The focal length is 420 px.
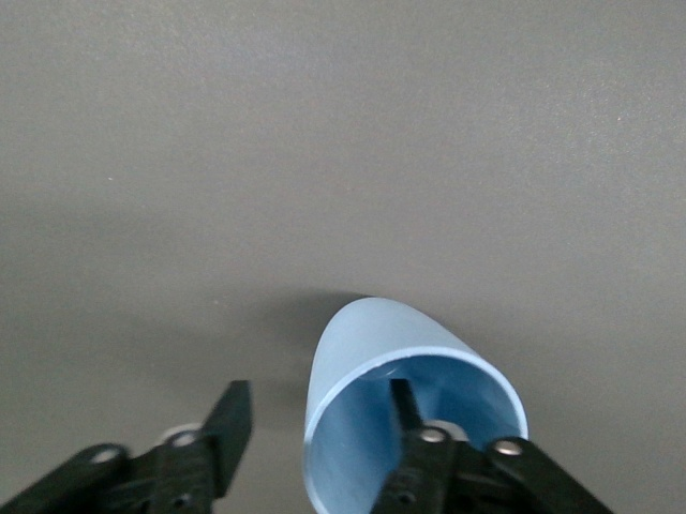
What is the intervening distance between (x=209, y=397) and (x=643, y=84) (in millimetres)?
299

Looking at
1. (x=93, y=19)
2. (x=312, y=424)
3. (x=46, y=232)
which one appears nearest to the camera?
(x=312, y=424)

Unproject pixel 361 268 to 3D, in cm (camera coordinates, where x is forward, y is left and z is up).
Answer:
(23.4, -0.9, -0.4)

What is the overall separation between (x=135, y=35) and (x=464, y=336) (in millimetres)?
238

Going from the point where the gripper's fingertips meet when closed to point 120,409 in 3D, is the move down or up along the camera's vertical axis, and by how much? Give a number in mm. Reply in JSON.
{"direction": "down", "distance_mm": 26}

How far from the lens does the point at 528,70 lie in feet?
0.708

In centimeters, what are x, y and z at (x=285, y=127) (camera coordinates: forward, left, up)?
(21.7, 3.2, 7.0)

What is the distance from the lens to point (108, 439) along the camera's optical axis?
0.249 m

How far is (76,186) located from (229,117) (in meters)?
0.090

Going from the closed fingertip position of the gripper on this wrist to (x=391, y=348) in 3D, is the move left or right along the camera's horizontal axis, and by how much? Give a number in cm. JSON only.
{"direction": "right", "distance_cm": 2.7}

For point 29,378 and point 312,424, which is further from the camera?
point 29,378

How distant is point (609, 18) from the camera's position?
0.212m

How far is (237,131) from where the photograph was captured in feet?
0.710

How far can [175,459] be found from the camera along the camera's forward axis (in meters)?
0.105

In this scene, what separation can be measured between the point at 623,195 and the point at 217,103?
22.7 centimetres

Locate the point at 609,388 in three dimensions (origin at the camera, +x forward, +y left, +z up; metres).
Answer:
(0.255, -0.163, -0.079)

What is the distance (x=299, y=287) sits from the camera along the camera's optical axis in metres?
0.235

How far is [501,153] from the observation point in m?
0.224

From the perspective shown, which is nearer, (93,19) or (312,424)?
(312,424)

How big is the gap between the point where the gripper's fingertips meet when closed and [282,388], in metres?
0.088

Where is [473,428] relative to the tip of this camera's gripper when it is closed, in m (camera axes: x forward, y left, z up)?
(0.021, -0.067, -0.013)

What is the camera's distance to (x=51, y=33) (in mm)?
203

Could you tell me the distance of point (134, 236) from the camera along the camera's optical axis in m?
0.225

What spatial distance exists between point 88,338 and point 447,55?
0.252 m

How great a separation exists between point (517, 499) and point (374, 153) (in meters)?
0.171

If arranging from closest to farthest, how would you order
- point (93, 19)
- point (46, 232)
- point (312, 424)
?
1. point (312, 424)
2. point (93, 19)
3. point (46, 232)

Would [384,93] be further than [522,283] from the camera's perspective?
No
